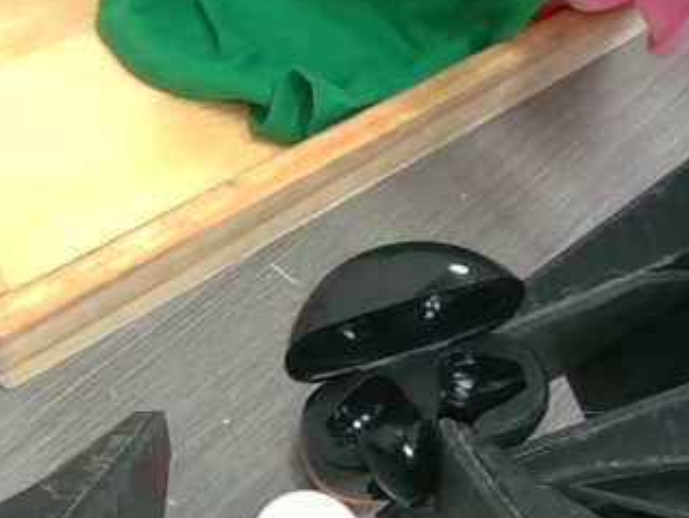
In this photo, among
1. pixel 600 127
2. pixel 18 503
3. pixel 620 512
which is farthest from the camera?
pixel 600 127

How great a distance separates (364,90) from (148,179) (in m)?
0.120

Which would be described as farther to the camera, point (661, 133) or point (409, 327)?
point (661, 133)

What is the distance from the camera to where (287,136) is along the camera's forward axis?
0.452 m

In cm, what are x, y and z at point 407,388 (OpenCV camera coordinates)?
(1.1, 2.4, 15.6)

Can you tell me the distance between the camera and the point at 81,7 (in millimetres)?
481

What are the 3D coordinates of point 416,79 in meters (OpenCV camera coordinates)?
(0.039, -0.096, 0.477)

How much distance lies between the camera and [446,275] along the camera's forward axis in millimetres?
155

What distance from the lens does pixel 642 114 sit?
568 millimetres

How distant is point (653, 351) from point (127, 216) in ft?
0.915

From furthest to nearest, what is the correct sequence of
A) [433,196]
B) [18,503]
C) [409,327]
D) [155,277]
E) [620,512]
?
1. [433,196]
2. [155,277]
3. [620,512]
4. [409,327]
5. [18,503]

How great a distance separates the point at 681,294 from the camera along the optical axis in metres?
0.190

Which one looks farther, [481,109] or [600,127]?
[600,127]

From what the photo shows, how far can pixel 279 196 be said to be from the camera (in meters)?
0.398

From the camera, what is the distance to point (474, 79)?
46.5 cm

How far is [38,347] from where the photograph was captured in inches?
13.55

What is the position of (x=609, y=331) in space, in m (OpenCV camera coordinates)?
(0.060, 0.017, 0.196)

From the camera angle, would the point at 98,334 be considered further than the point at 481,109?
No

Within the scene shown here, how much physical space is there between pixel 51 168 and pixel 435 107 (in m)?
0.196

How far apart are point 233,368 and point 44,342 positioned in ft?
0.287

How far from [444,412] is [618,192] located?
0.402m

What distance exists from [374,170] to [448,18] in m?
0.102

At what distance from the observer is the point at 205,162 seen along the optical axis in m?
0.445
